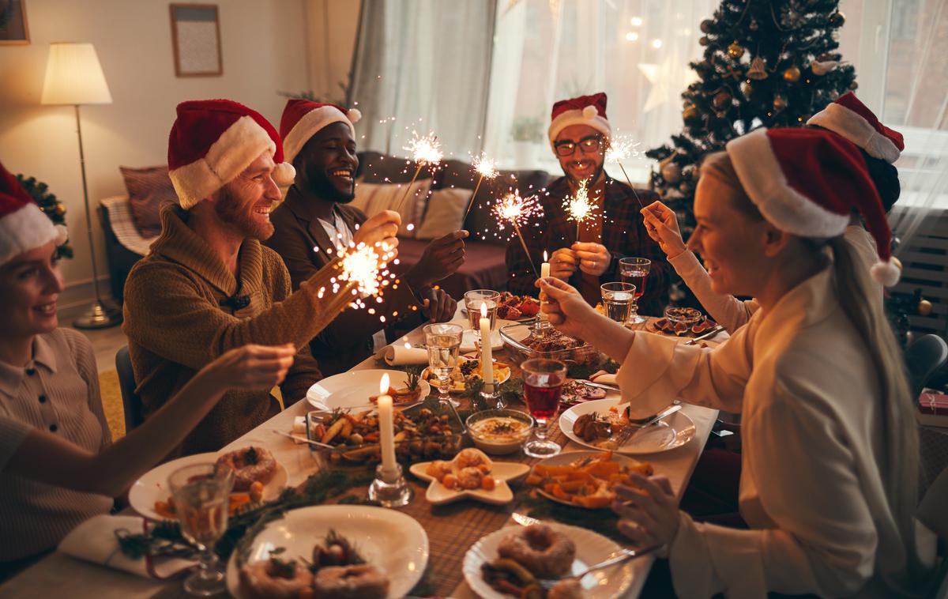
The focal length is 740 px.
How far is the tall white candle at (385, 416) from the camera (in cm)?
142.4
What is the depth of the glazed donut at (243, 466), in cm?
150.8
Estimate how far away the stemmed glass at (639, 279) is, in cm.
246.1
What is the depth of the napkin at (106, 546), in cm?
125.7
